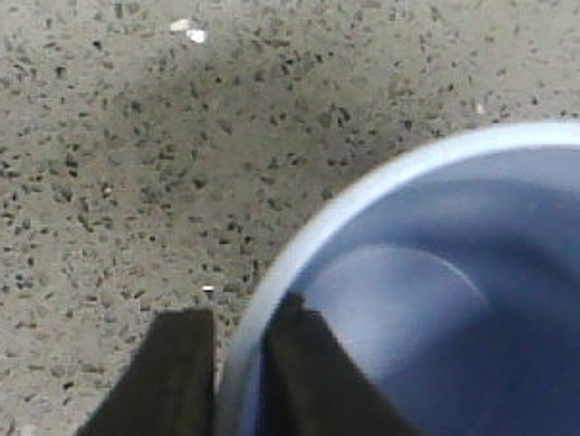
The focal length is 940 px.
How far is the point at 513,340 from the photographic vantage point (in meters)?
0.194

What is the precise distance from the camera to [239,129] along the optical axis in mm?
218

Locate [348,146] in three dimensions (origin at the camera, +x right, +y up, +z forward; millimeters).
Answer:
(14, 17, 222)

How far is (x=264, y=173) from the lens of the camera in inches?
8.63

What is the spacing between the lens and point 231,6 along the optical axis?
0.218 m

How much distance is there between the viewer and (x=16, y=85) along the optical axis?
0.688ft

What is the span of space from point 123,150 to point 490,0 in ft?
0.312

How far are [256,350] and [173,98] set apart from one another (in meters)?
0.113

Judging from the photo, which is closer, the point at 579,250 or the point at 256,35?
the point at 579,250

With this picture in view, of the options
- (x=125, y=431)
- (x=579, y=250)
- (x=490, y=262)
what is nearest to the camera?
(x=125, y=431)

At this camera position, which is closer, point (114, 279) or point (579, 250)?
point (579, 250)

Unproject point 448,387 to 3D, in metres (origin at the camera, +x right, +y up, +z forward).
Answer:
(0.032, -0.034, 0.199)

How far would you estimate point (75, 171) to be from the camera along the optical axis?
21.2cm

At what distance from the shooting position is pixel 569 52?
0.759ft

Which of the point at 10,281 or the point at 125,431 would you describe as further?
the point at 10,281

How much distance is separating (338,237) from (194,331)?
75mm

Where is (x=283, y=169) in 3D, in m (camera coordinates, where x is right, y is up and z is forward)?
(-0.002, 0.011, 0.220)

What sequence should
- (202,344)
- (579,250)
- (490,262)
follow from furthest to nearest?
(490,262) → (579,250) → (202,344)

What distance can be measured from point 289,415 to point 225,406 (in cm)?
1.6

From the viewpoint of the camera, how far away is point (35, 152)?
211 millimetres

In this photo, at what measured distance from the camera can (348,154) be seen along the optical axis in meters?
0.222
